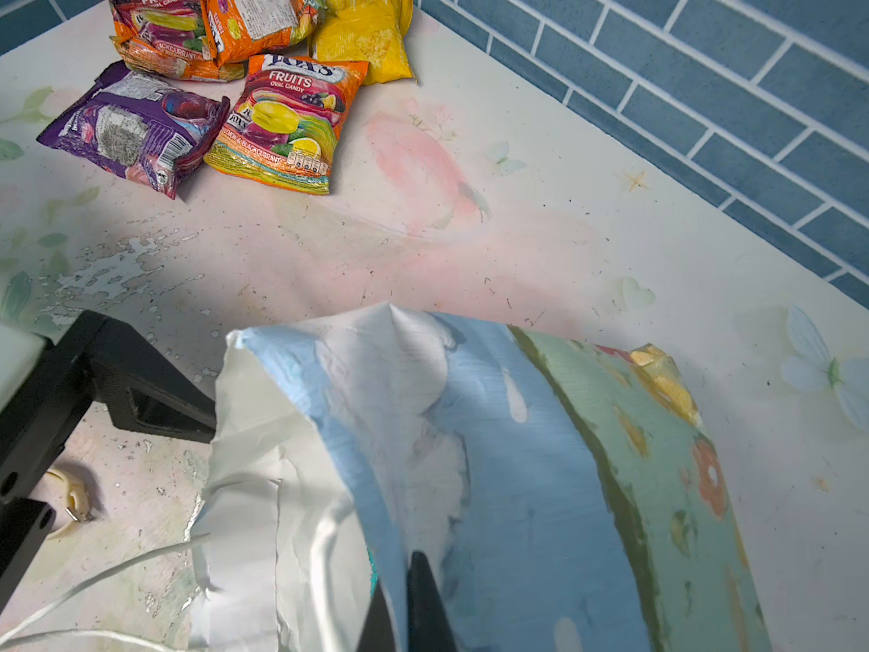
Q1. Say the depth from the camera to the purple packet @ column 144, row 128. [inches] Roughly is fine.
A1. 15

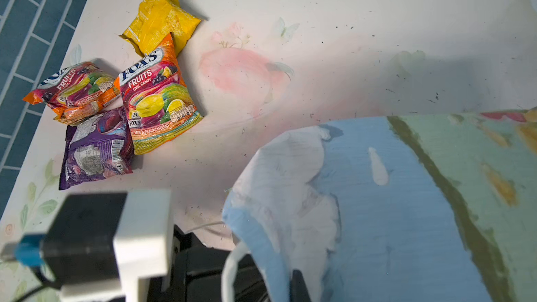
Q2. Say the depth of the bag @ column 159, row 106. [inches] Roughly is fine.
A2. 14

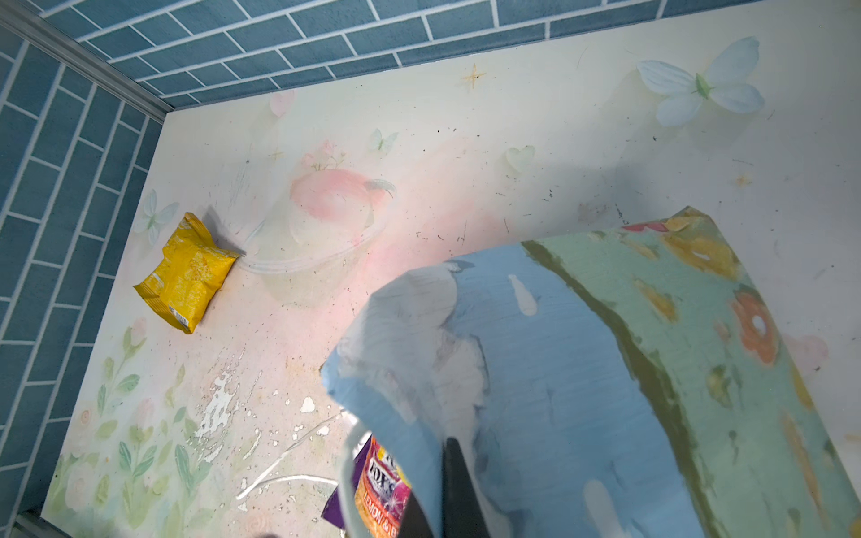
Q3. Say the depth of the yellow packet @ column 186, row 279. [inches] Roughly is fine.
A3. 17

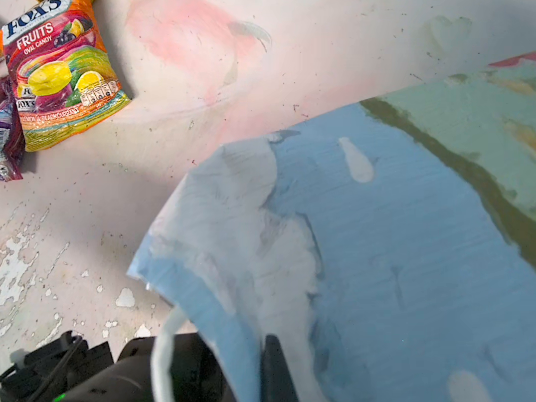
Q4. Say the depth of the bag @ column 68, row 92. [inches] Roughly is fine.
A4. 14

